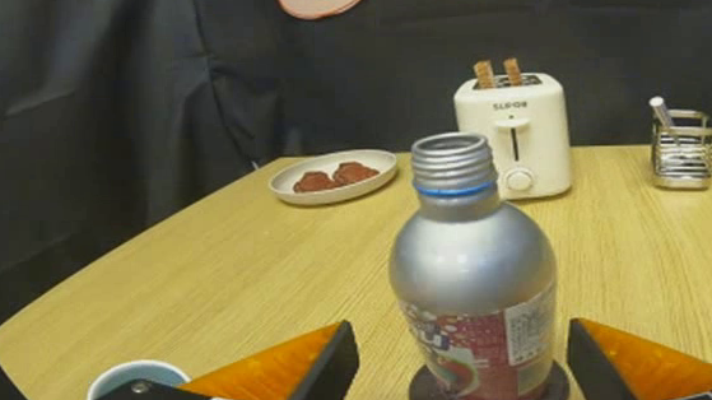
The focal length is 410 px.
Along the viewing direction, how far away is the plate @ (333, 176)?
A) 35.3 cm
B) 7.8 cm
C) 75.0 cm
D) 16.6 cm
C

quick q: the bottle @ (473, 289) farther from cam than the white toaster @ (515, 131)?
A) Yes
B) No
B

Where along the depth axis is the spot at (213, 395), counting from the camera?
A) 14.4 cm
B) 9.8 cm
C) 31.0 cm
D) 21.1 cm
B

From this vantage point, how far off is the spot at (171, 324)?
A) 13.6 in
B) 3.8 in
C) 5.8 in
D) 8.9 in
A

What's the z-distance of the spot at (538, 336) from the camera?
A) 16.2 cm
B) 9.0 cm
A

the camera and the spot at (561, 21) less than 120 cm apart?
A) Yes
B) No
A

